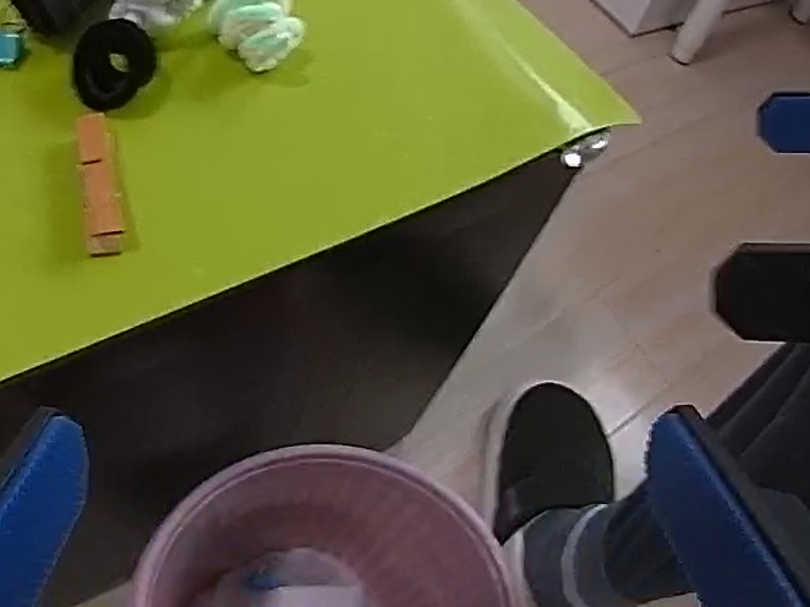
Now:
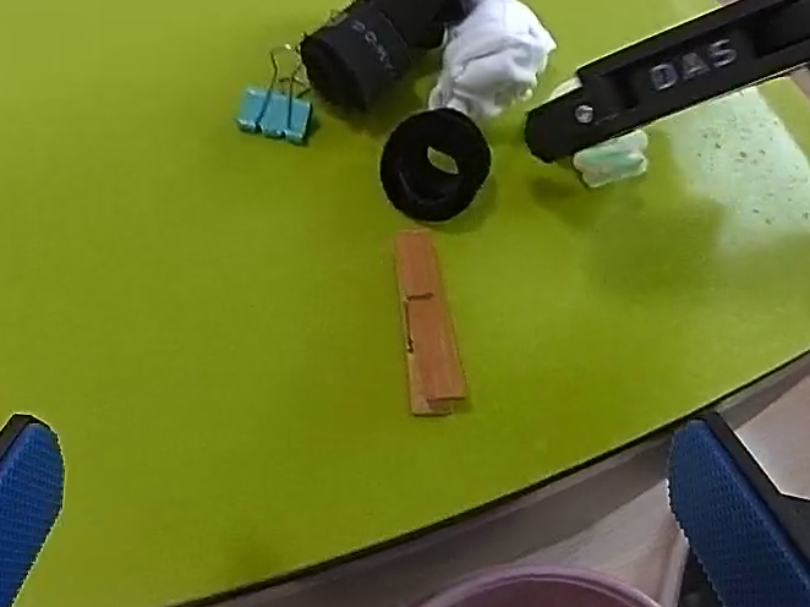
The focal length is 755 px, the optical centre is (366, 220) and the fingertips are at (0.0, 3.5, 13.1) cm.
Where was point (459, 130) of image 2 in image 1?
[130, 35]
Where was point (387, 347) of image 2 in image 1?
[68, 208]
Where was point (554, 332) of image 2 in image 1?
[218, 183]
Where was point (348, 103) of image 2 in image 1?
[46, 29]
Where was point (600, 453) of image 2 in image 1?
[255, 274]
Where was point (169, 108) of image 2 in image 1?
out of view
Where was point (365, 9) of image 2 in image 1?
out of view
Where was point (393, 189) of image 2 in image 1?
[82, 90]
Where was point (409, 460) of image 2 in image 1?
[82, 289]
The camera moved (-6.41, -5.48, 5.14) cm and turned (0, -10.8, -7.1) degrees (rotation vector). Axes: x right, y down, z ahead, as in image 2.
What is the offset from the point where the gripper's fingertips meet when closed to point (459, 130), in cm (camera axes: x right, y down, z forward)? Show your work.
In image 1: (130, 35)
Lens distortion: too large to triangulate
Estimated depth: about 25.3 cm
Right of the camera = (x - centre x) * depth / focal length = (459 - 366) * 25.3 / 755 = 3.1 cm
Down from the camera = (y - centre y) * depth / focal length = (130 - 220) * 25.3 / 755 = -3.0 cm
From the fingertips = (right, down, depth) - fingertips = (3.1, -3.0, 25.3) - (0.0, 3.5, 13.1) = (3.1, -6.5, 12.2) cm
Between the fingers? no
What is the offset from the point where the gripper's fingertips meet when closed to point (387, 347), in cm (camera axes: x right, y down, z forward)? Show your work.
In image 1: (68, 208)
Lens distortion: significant, but it mostly cancels in the depth
Corrected for the turn = (68, 208) rotated by (0, 10.8, 7.1) degrees = (226, 182)
Disparity in y = 182 - 347 = -165 px
Pixels from centre = 182 - 220 = -38 px
Depth = (focal length * move down - pixels from centre * move ahead) / disparity = (755 * (-5.48) - (-38) * 5.14) / (-165) = (-4137.4 - (-195.32)) / (-165) = -3942.08 / (-165) = 23.9 cm
Right of the camera = (x - centre x) * depth / focal length = (387 - 366) * 23.9 / 755 = 0.7 cm
Down from the camera = (y - centre y) * depth / focal length = (347 - 220) * 23.9 / 755 = 4.0 cm
From the fingertips = (right, down, depth) - fingertips = (0.7, 4.0, 23.9) - (0.0, 3.5, 13.1) = (0.7, 0.5, 10.8) cm
Between the fingers? no
